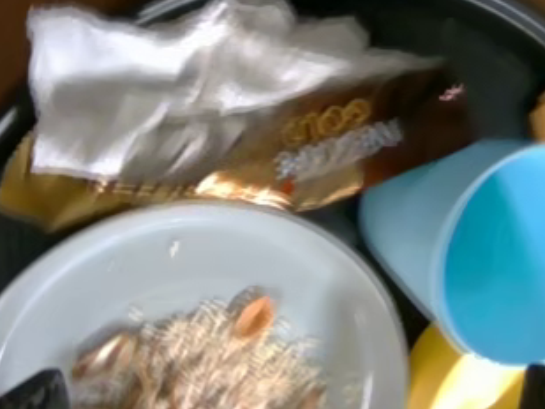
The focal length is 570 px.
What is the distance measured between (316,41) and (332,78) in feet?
0.05

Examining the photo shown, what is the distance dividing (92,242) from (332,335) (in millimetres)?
113

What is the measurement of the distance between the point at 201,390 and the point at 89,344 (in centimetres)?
5.0

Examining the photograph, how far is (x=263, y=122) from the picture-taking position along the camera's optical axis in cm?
19.8

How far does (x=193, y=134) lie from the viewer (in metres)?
0.19

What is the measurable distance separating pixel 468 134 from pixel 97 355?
16.6cm

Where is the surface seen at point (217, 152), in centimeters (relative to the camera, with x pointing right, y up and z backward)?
(-1.8, 1.8, -19.3)

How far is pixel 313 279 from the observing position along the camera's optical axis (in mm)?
253

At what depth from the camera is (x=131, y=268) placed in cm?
22.9

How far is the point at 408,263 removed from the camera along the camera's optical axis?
0.20m

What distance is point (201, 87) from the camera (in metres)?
0.20

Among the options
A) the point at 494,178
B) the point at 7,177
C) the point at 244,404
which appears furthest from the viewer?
the point at 244,404

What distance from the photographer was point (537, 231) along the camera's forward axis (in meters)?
0.22

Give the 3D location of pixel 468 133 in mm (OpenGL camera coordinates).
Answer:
(69, 25, -199)

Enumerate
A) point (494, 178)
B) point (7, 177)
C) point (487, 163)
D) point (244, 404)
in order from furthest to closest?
1. point (244, 404)
2. point (494, 178)
3. point (7, 177)
4. point (487, 163)

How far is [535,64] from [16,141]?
8.65 inches

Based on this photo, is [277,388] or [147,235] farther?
[277,388]

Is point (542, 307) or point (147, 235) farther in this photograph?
point (147, 235)

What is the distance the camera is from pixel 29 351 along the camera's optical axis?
8.80 inches

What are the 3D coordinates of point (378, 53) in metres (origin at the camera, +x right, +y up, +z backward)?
(0.039, 0.055, -0.206)

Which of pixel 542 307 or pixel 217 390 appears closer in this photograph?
pixel 542 307

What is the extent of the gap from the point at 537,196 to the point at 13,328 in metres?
0.20

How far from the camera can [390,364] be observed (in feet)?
0.87
